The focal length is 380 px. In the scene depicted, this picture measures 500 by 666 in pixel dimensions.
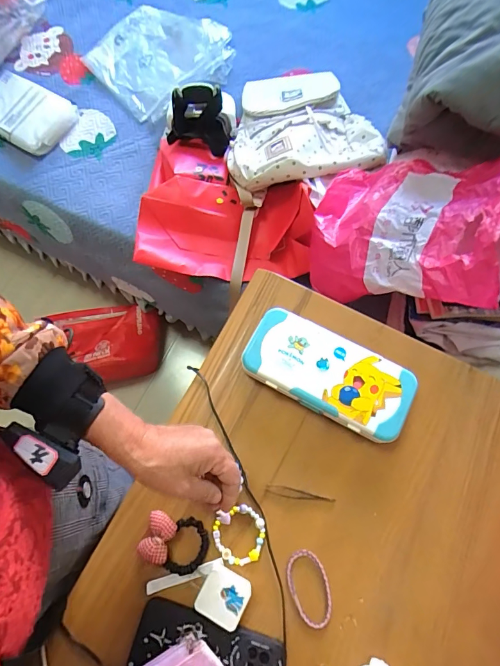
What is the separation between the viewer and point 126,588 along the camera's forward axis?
1.443 feet

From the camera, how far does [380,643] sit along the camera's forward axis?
0.42m

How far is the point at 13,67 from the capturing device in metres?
0.96

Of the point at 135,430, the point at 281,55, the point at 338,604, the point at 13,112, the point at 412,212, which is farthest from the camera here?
the point at 281,55

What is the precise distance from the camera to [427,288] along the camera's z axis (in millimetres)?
546

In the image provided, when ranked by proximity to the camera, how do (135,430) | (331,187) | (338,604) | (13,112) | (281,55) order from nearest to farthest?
(135,430), (338,604), (331,187), (13,112), (281,55)

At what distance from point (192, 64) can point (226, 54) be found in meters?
0.11

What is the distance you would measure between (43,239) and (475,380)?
1100mm

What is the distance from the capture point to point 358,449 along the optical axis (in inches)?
19.05

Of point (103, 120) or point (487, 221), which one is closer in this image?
point (487, 221)

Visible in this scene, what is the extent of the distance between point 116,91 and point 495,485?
113.5 cm

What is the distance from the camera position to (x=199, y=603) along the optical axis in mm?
415

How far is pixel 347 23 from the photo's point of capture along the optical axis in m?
1.00

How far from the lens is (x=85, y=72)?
969mm

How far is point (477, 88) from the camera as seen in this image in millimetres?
557

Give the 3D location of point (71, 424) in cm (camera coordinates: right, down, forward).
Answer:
(-16.3, 8.4, 34.9)

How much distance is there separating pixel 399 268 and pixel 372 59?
732mm

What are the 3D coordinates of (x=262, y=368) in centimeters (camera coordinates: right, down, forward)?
(1.5, 4.4, 47.0)

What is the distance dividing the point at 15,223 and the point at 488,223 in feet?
3.66

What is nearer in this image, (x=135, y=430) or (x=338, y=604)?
(x=135, y=430)

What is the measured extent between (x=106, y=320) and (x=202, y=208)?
0.64 meters

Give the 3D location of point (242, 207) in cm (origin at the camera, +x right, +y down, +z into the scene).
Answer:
(-1.6, -27.3, 83.4)

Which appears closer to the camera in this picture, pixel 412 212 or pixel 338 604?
pixel 338 604
